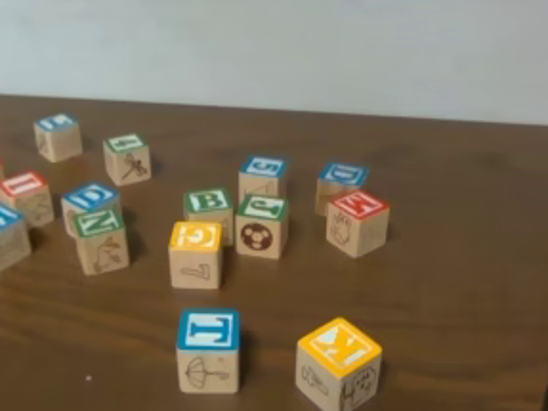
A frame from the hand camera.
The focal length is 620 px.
1. The yellow block at pixel [338, 345] less wide than 0.04 metres?
yes
2. What distance separates the yellow block at pixel [338, 345] from the camera, in meters?
0.298 metres
